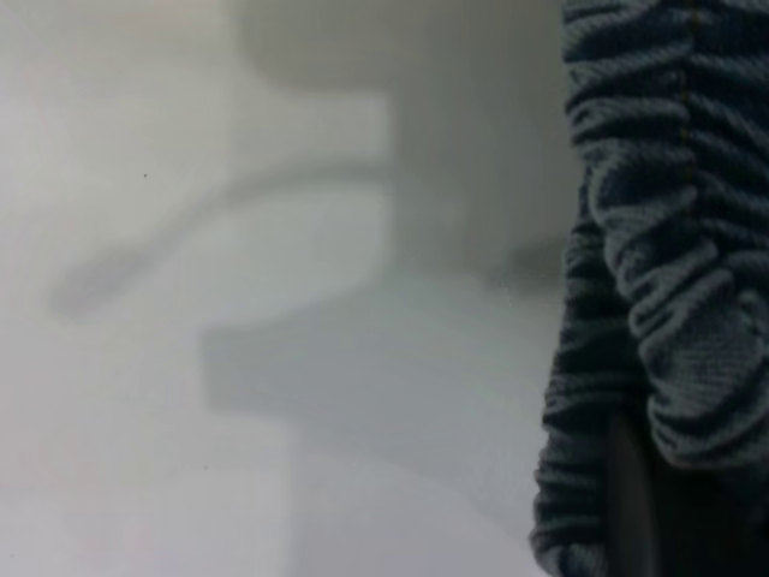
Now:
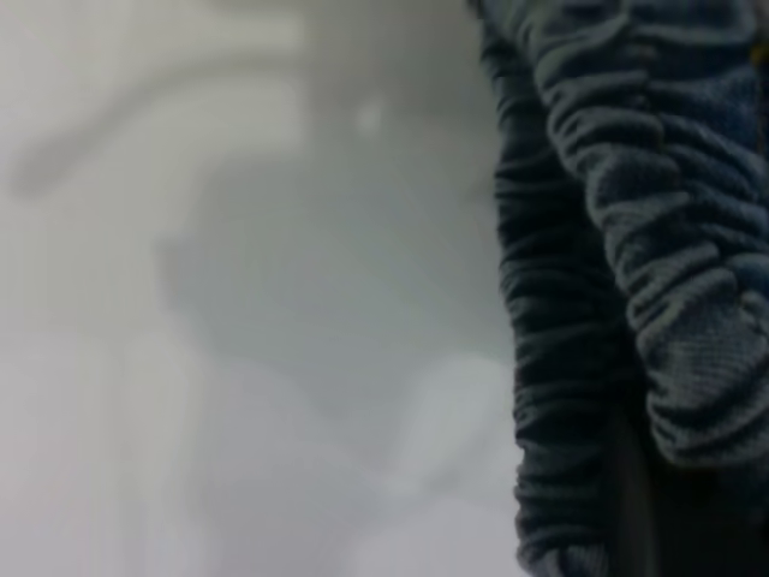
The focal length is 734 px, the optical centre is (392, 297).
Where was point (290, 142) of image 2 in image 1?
[381, 108]
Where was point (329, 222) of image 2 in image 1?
[431, 196]
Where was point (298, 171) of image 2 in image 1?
[392, 140]
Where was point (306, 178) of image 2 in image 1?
[402, 148]
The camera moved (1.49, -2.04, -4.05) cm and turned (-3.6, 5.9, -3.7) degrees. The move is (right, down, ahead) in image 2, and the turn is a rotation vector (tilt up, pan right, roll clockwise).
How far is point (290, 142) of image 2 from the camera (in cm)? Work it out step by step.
In image 1: (381, 108)
Lens distortion: small
Without the rotation = (381, 108) rotated by (3.6, -5.9, 3.7) degrees = (318, 54)
Disparity in y = 54 - 142 = -88 px
Pixels from centre = 54 - 297 = -243 px
Depth = (focal length · move down - pixels from centre · move ahead) / disparity = (734 · (-2.04) - (-243) · (-4.05)) / (-88) = (-1497.36 - 984.15) / (-88) = -2481.51 / (-88) = 28.2 cm
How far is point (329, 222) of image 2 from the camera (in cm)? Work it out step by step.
In image 1: (431, 196)
Lens distortion: small
Without the rotation = (431, 196) rotated by (3.6, -5.9, 3.7) degrees = (363, 149)
Disparity in y = 149 - 222 = -73 px
Pixels from centre = 149 - 297 = -148 px
Depth = (focal length · move down - pixels from centre · move ahead) / disparity = (734 · (-2.04) - (-148) · (-4.05)) / (-73) = (-1497.36 - 599.4) / (-73) = -2096.76 / (-73) = 28.7 cm
